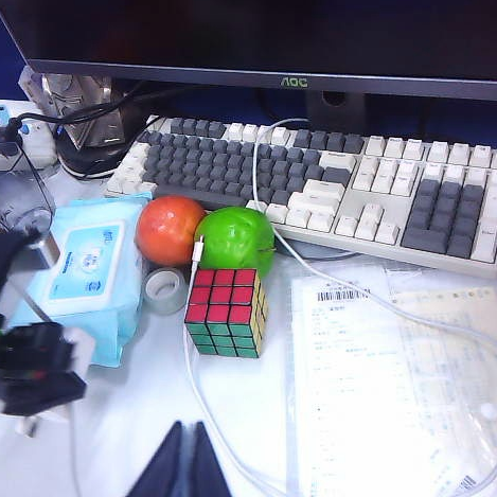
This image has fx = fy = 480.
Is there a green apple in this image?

yes

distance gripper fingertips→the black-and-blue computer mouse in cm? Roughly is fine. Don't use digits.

not in view

